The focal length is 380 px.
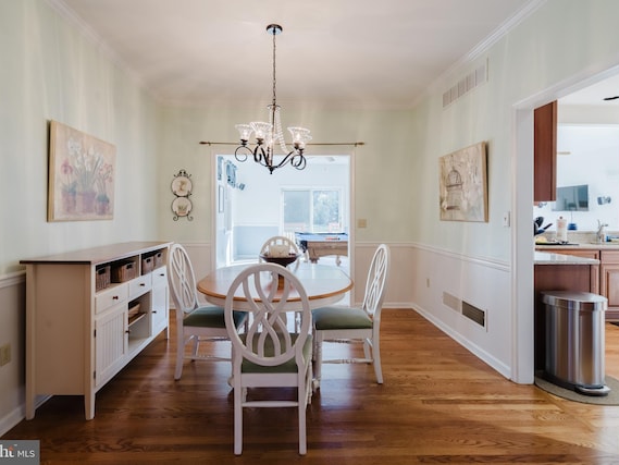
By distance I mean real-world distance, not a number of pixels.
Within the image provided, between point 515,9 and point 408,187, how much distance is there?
8.13 feet

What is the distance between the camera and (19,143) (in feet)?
7.23

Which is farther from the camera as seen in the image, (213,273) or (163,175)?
(163,175)

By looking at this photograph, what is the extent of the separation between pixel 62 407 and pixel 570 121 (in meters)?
5.81

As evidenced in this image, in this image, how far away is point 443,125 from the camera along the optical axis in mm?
4013

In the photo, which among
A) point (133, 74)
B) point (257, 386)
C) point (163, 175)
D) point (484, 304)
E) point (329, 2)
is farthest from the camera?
point (163, 175)

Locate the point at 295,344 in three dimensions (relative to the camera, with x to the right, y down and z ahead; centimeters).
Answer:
(-7, 57, 191)

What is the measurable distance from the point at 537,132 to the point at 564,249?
2.05 m

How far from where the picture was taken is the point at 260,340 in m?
1.90

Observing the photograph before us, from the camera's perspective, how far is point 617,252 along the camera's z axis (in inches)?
166

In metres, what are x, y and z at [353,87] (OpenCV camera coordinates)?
(0.49, -1.62, 4.20)

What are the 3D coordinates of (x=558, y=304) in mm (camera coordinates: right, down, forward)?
(1801, 519, 2704)

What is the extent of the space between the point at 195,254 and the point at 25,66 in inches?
111

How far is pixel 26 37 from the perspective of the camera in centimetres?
228

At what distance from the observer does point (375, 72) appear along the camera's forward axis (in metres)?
3.78

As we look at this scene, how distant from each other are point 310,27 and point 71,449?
122 inches

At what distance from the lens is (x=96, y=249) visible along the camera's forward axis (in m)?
2.83

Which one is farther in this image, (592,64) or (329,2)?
(329,2)

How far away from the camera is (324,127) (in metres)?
4.81

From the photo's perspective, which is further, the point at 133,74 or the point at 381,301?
the point at 133,74

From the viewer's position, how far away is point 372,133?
4838 mm

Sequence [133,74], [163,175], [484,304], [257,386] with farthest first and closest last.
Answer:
[163,175] > [133,74] > [484,304] > [257,386]

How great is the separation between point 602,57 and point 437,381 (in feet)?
7.43
